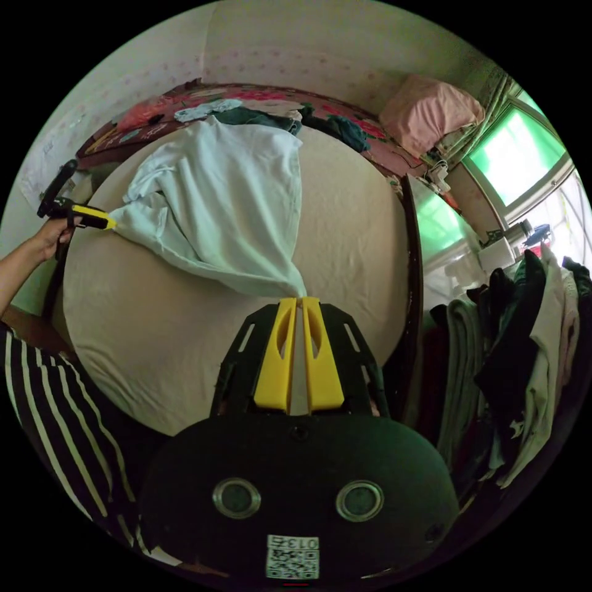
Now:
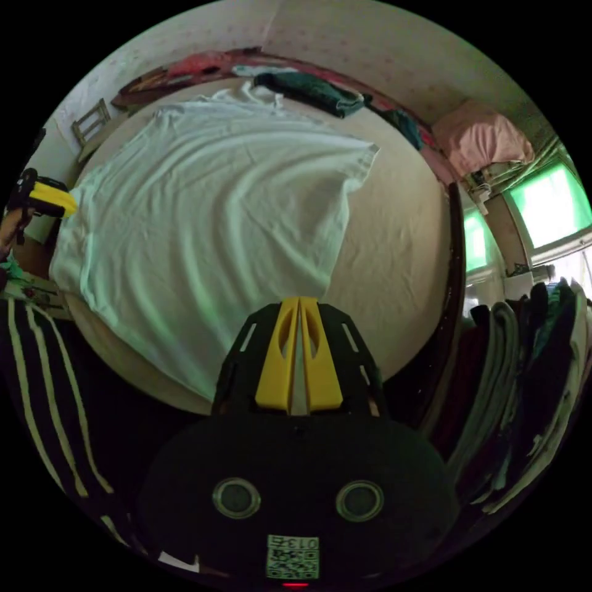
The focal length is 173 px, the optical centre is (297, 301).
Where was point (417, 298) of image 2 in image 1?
[375, 313]
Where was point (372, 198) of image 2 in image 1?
[317, 235]
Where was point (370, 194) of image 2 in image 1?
[314, 231]
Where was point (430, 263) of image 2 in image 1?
[386, 274]
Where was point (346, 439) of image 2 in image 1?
on the gripper
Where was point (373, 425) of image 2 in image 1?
on the gripper
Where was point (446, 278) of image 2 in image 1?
[406, 282]
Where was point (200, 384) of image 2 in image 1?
hidden
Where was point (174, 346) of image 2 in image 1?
[187, 400]
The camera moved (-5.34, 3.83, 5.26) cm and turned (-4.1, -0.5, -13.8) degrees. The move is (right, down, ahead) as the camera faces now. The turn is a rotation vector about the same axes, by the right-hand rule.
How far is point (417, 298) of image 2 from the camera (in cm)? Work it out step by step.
Same point in image 1: (375, 313)
Lens distortion: too large to triangulate
Depth: about 23.2 cm
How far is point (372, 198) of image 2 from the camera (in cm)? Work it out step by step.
Same point in image 1: (317, 235)
Lens distortion: too large to triangulate
Depth: about 23.8 cm
